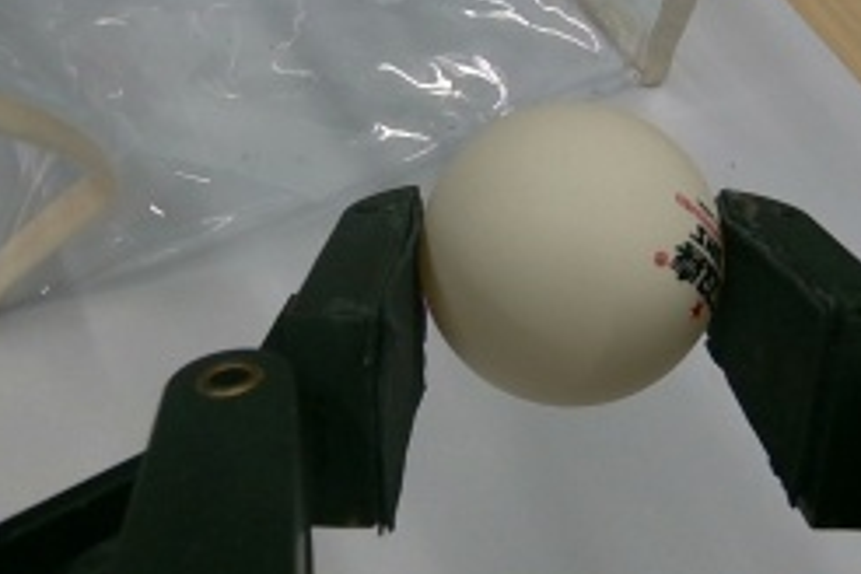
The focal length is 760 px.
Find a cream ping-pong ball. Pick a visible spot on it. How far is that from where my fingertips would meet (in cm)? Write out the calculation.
Where the fingertips would meet: pixel (566, 250), depth ≈ 11.2 cm
Cream ping-pong ball: pixel (572, 253), depth ≈ 7.9 cm
Forward = object depth - fingertip depth = 7.9 - 11.2 = -3.3 cm
Right of the fingertips ≈ -0.2 cm
Down from the fingertips ≈ -0.2 cm
Total distance = √(forward² + right² + down²) = √((-3.3)² + (-0.2)² + (-0.2)²) = 3.3 cm
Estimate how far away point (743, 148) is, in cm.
29.2
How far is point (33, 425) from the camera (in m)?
0.20
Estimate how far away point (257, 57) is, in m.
0.27
